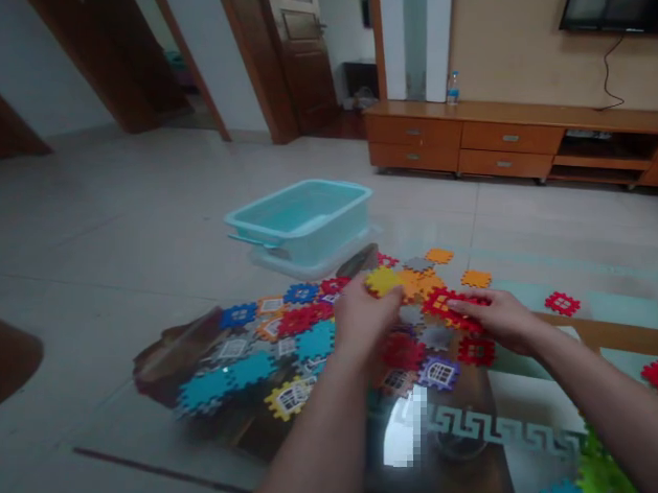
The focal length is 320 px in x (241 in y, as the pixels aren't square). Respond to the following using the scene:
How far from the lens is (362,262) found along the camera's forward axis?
832mm

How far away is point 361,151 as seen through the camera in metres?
2.84

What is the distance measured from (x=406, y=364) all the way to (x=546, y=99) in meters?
1.98

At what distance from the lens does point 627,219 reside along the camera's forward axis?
1.27m

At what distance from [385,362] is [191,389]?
0.826ft

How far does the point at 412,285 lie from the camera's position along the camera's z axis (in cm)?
57.7

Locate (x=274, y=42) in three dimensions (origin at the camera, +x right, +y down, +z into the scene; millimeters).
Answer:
(-325, -1712, 2174)

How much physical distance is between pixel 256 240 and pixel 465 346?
1.359 ft

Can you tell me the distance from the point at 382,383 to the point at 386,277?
18.4 centimetres

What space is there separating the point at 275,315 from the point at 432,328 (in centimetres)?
25.7

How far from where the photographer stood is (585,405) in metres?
0.25

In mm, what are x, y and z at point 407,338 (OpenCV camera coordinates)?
(119, 184, 493)

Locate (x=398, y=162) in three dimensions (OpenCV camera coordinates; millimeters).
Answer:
(415, -684, 1925)

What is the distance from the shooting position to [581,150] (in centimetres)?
146.6

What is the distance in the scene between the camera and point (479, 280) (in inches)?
22.25

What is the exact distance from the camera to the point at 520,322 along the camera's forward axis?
0.33 metres

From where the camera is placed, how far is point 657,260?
1.10 meters
